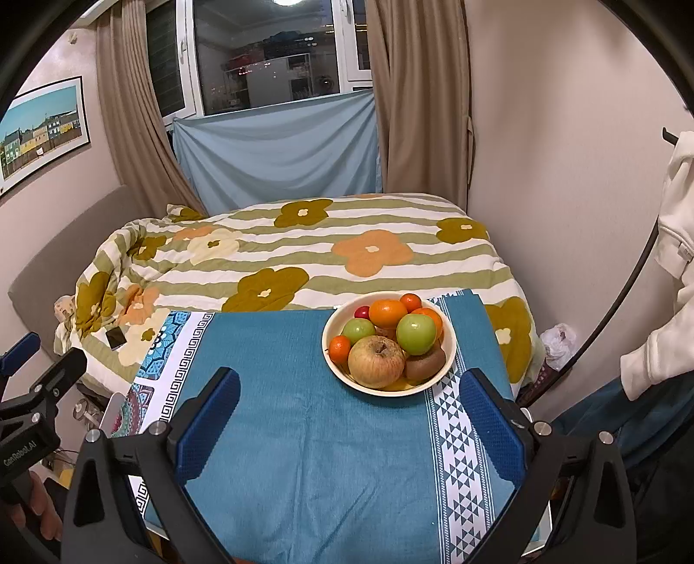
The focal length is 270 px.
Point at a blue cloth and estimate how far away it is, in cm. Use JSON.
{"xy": [314, 147], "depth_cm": 142.0}
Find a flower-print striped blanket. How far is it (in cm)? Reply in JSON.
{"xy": [312, 253], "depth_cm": 97.3}
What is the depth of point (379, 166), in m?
1.516
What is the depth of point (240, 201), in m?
1.597
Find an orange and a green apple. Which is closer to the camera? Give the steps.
Orange: at (386, 314), depth: about 38.3 cm
Green apple: at (415, 333), depth: about 33.3 cm
Depths: 33.3 < 38.3
Closer: green apple
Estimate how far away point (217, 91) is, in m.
1.125
